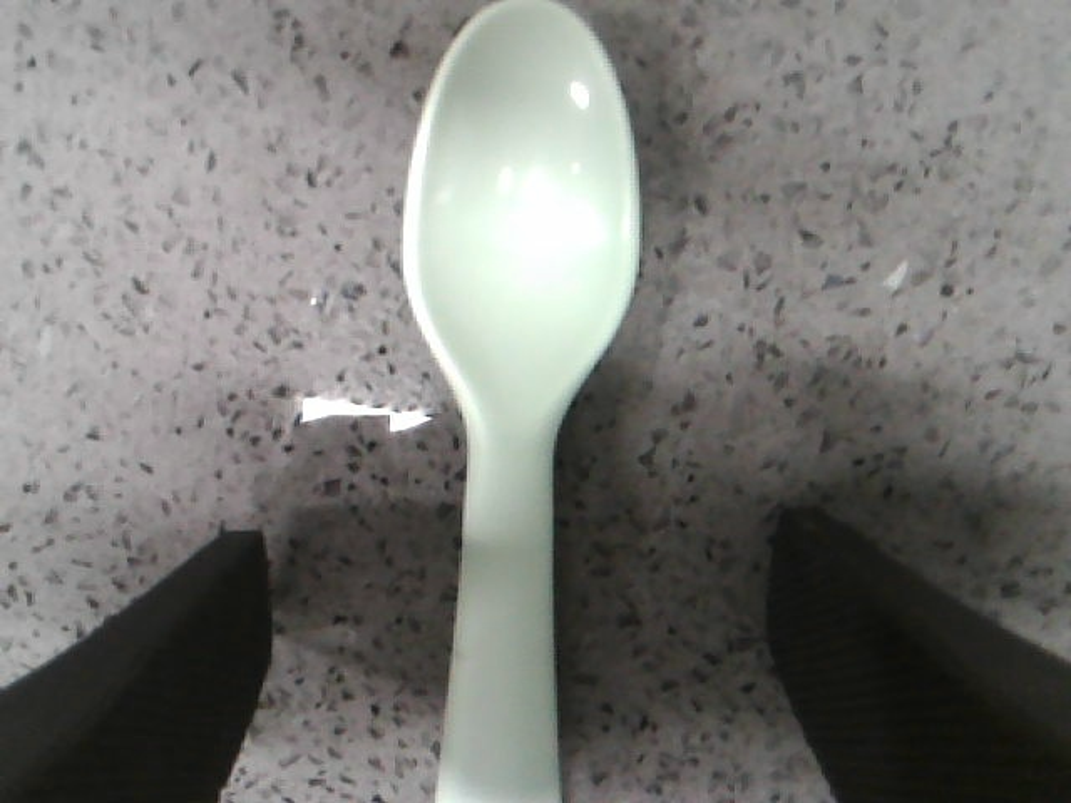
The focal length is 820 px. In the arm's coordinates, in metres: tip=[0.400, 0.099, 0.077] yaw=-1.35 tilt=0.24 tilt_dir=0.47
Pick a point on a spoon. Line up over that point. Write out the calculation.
Spoon: pixel (522, 196)
Where the gripper would land: (519, 572)
Error right in the image: about 0.000 m
Error up in the image: about 0.053 m
Image right, in the arm's axes = (cos(yaw), sin(yaw)) = (cos(-1.35), sin(-1.35)) = (0.219, -0.976)
Image up, in the arm's axes = (-sin(yaw), cos(yaw)) = (0.976, 0.219)
Move = error right * image right + error up * image up = 0.000 * (0.219, -0.976) + 0.053 * (0.976, 0.219) = (0.052, 0.012) m
New position = tip + move = (0.400, 0.099) + (0.052, 0.012) = (0.452, 0.111) m
Length of the move = sqrt(0.052^2 + 0.012^2) = 0.053 m
Already lined up (within 0.02 m)? 0.053 >= 0.02, so no
